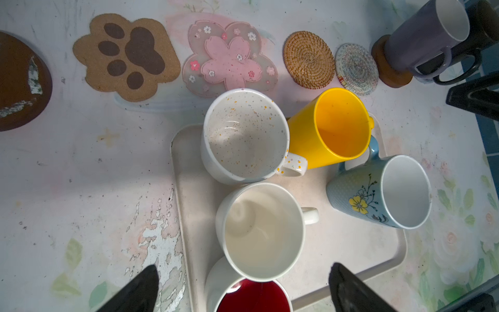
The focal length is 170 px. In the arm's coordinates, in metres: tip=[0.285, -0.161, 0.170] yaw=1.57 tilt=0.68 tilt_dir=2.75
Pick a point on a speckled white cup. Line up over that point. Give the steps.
Speckled white cup: pixel (244, 135)
Spot straight below the gripper: (225, 239)
Offset right in the image ≈ 0.045 m
Offset up in the image ≈ 0.116 m
Image right, in the arm's axes = (cos(yaw), sin(yaw)) = (cos(1.57), sin(1.57)) = (0.001, 1.000)
Image up, in the arm's axes = (-sin(yaw), cos(yaw)) = (-1.000, 0.001)
Move = offset right * image right + offset up * image up = 0.045 * (0.001, 1.000) + 0.116 * (-1.000, 0.001) = (-0.116, 0.045) m
Target = tip + move = (0.285, -0.161) + (-0.116, 0.045) = (0.169, -0.116) m
Distance to move = sqrt((-0.116)^2 + 0.045^2) = 0.124 m
Lined up before the move (within 0.02 m)? 0.124 >= 0.02, so no
